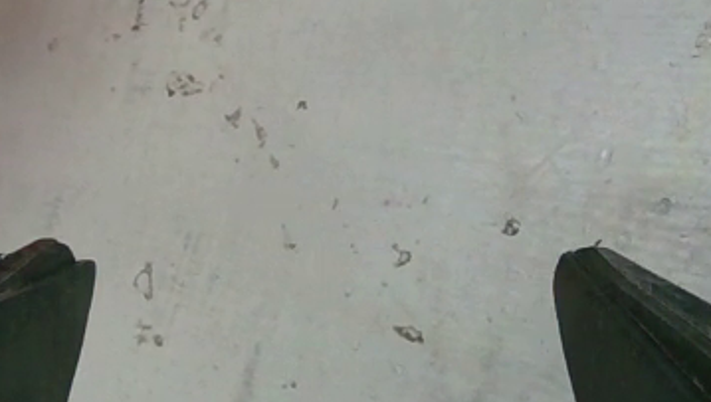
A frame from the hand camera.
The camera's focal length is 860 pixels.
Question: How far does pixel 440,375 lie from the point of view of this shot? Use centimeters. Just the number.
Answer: 25.3

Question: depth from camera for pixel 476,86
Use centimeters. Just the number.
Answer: 26.5

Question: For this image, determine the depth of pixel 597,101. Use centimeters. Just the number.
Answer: 24.1

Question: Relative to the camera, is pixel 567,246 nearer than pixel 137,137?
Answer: yep

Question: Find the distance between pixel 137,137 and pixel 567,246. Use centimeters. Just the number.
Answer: 19.2

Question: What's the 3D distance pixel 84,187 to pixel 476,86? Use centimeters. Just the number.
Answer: 18.8

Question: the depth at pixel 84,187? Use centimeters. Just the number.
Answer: 36.9

